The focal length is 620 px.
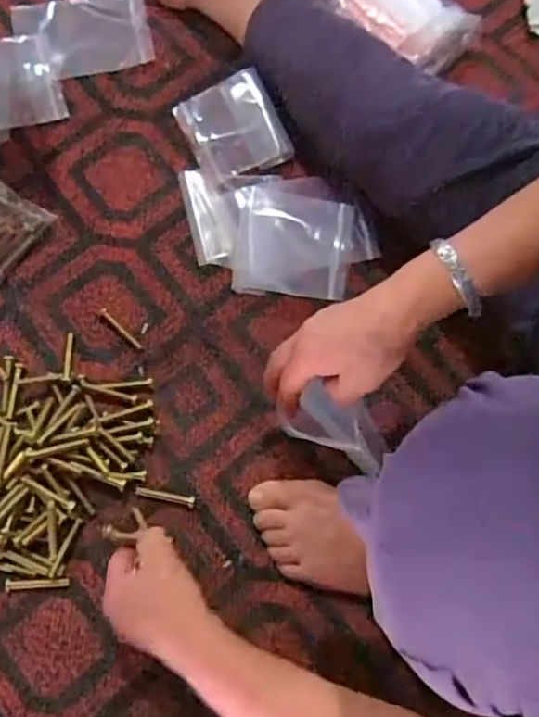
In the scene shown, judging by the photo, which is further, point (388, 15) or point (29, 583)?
point (388, 15)

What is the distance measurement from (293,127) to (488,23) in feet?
0.93

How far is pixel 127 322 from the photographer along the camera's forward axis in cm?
58.6

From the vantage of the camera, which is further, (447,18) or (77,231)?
(447,18)

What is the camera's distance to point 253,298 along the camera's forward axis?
2.001 ft

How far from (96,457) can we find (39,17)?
0.49m

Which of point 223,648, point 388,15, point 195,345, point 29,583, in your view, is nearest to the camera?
point 223,648

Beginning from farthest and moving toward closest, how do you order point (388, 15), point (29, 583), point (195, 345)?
point (388, 15) > point (195, 345) > point (29, 583)

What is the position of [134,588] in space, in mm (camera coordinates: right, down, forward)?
(-103, 169, 459)

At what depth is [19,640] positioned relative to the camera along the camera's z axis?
0.51 m

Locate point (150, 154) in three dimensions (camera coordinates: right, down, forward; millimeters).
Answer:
(-128, -216, 632)

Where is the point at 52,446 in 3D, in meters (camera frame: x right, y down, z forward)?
(-0.194, 0.076, 0.529)

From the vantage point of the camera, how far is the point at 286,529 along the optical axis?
54.8 centimetres

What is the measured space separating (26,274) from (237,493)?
292mm

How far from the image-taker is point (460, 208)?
561 millimetres

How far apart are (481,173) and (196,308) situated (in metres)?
0.27

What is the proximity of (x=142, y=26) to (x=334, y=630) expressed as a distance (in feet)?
2.06

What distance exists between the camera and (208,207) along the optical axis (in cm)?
62.2

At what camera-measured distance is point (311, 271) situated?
607 millimetres

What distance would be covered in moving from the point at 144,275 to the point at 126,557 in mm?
266

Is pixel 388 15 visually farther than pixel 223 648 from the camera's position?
Yes

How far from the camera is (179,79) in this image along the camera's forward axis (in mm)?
652

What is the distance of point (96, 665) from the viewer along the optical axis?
51.9 cm
